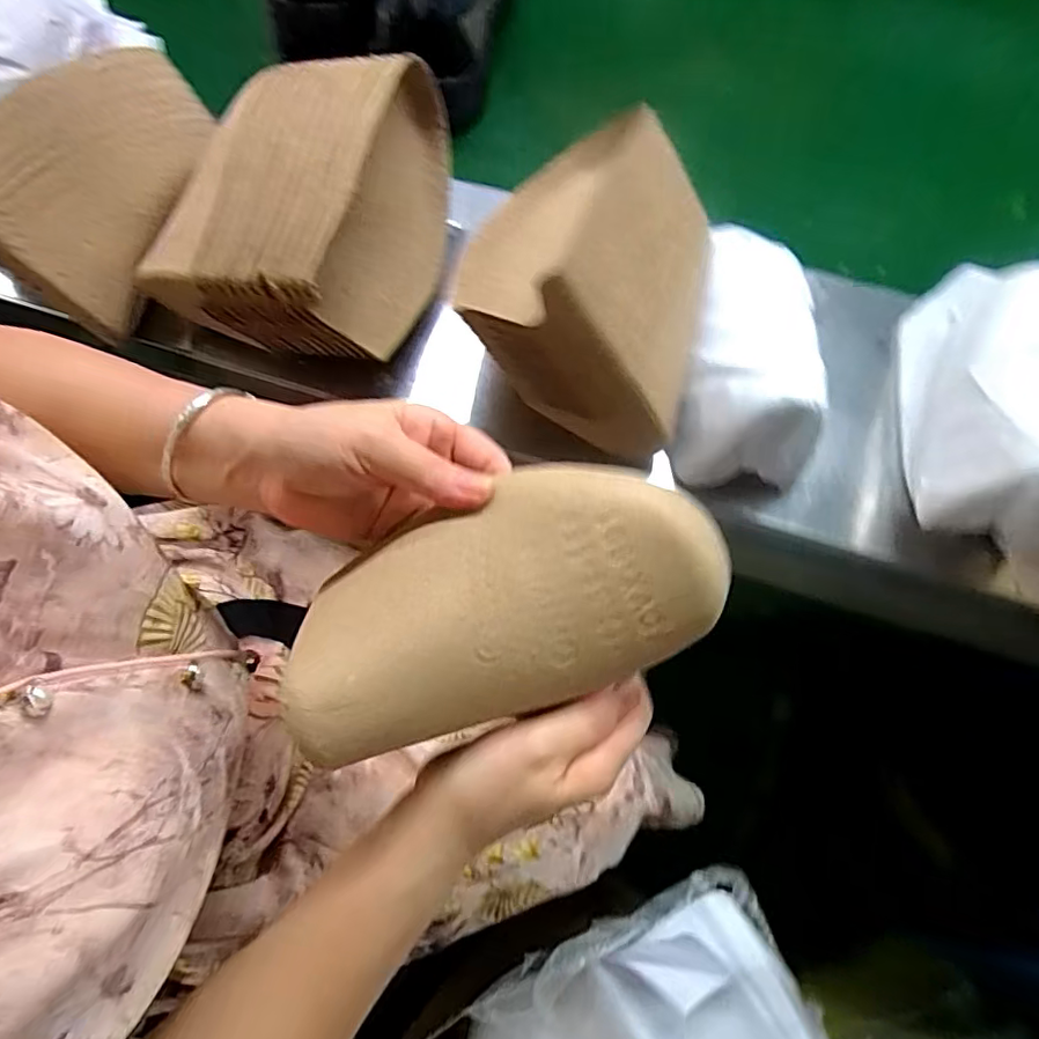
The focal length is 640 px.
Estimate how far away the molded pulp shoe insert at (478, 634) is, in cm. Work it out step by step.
Edges: (282, 718), (704, 508)
Actual size ~ 20.1 cm
Size in pixels = sqrt((704 - 282)**2 + (718 - 508)**2) = 471 px
Depth = focal length * actual size / size in pixels = 640 * 20.1 / 471 = 27.3 cm
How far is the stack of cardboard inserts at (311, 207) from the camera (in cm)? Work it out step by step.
Edges: (140, 262), (444, 259)
Actual size ~ 21.3 cm
Size in pixels = sqrt((444 - 140)**2 + (262 - 259)**2) = 304 px
Depth = focal length * actual size / size in pixels = 640 * 21.3 / 304 = 44.8 cm
